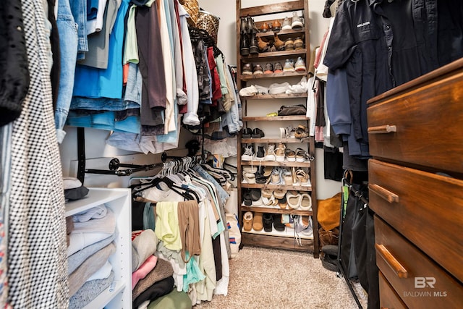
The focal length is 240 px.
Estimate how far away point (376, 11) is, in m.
1.097
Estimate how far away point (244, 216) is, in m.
2.120
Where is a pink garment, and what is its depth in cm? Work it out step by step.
Pixel: (320, 50)
Endpoints: (315, 67), (327, 30)
Span in pixels = √((327 − 315)² + (67 − 30)²) = 39 px
True span ≈ 24.4 cm
Distance = focal length × true span ÷ span in pixels = 240 × 24.4 ÷ 39 = 150.2 cm
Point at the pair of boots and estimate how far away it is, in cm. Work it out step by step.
Pixel: (248, 37)
Endpoints: (247, 15), (248, 54)
Span in pixels = √((248 − 247)² + (54 − 15)²) = 39 px
True span ≈ 32.1 cm
Distance = focal length × true span ÷ span in pixels = 240 × 32.1 ÷ 39 = 197.5 cm
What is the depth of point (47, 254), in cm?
59.5
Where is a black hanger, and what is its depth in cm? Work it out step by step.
Pixel: (158, 182)
Endpoints: (130, 186), (194, 197)
Span in pixels = √((194 − 130)² + (197 − 186)²) = 65 px
True span ≈ 38.0 cm
Distance = focal length × true span ÷ span in pixels = 240 × 38.0 ÷ 65 = 140.3 cm
